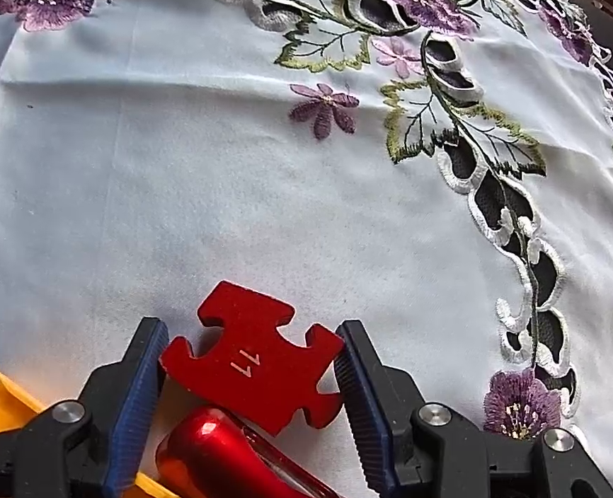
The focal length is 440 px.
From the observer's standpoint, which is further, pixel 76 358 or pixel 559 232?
pixel 559 232

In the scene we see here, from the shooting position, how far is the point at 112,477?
0.065m

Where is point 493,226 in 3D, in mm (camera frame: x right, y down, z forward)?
(80, -8, 173)

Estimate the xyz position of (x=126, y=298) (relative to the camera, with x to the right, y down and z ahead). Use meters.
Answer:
(-0.053, 0.015, 0.120)

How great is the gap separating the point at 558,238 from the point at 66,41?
23.6cm

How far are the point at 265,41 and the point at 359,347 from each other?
0.440 feet

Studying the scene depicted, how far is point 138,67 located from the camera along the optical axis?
0.149 m

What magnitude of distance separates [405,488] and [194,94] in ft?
0.473

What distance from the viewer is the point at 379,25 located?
0.655 ft

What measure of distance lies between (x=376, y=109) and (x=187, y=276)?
10.5 centimetres

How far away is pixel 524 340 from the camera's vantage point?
0.158 metres

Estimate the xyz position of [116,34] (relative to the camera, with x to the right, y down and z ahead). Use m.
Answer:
(-0.077, -0.089, 0.152)

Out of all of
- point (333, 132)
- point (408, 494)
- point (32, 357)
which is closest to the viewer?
point (408, 494)

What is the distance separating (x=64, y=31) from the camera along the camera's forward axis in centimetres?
14.4

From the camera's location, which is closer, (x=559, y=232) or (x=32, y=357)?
(x=32, y=357)

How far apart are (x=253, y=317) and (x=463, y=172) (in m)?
0.116

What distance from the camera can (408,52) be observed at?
199 millimetres

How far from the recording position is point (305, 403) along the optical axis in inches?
4.24

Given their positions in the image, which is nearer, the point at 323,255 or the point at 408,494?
the point at 408,494

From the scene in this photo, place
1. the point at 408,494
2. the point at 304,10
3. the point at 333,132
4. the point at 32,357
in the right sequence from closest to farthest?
the point at 408,494, the point at 32,357, the point at 333,132, the point at 304,10

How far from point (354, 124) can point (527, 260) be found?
9.5 centimetres

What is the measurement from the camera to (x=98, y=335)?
114mm

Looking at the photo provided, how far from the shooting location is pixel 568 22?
0.289 metres
